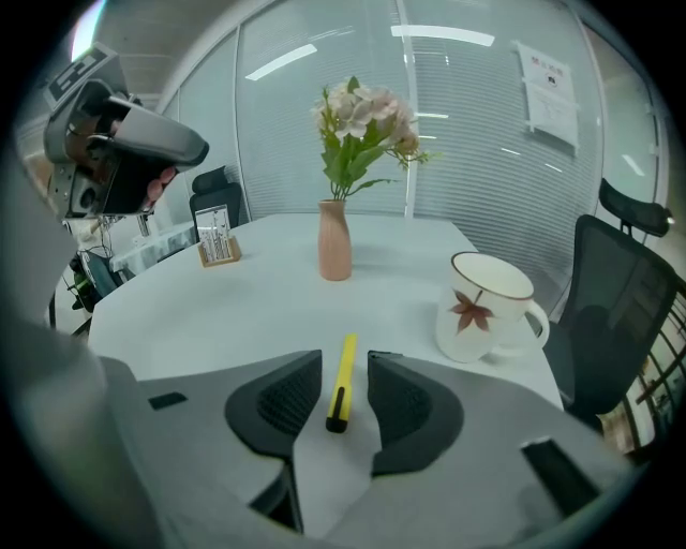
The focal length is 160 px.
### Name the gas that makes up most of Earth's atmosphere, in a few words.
Nitrogen gas

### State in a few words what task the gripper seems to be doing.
Picking up a yellow utility knife

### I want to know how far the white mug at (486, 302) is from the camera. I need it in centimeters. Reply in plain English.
It's 9.1 cm away.

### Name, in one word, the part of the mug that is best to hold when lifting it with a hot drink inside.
Handle

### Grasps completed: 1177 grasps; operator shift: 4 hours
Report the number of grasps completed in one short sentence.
1177 grasps have been completed.

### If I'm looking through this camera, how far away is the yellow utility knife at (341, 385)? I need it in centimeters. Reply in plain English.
It's 12.8 cm away.

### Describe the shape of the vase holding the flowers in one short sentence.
The vase is a slender bottle shape with a narrow neck and a wider body.

